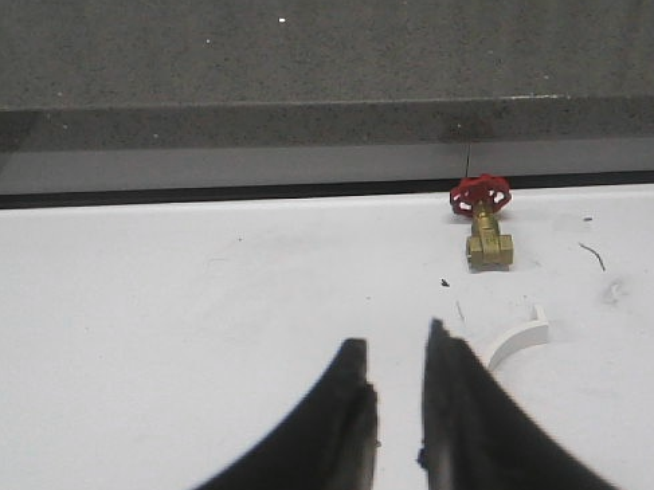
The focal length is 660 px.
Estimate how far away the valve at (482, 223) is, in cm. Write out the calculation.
Real span ≈ 7.1 cm
Endpoints: (479, 178), (486, 265)
Apparent span = √((486 − 479)² + (265 − 178)²) = 87 px
Distance from the camera = focal length × real span ÷ apparent span = 660 × 7.1 ÷ 87 = 53.9 cm
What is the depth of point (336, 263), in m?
0.522
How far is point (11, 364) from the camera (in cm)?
44.6
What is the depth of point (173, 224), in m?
0.554
